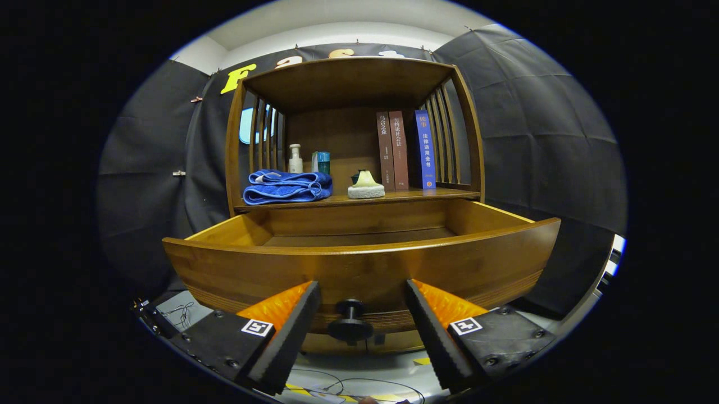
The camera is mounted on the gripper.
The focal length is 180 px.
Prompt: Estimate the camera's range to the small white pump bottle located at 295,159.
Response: 0.523 m.

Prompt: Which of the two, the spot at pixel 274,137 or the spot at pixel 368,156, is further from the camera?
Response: The spot at pixel 368,156.

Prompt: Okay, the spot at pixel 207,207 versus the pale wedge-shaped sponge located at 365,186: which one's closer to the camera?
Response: The pale wedge-shaped sponge located at 365,186.

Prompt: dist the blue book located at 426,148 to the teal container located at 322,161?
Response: 0.303 m.

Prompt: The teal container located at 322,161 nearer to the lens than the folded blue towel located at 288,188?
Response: No.

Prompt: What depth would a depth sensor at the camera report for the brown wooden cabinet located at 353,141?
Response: 0.632 m.

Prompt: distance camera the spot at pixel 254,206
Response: 0.327 m.

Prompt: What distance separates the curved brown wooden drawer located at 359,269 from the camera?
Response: 0.140 m.

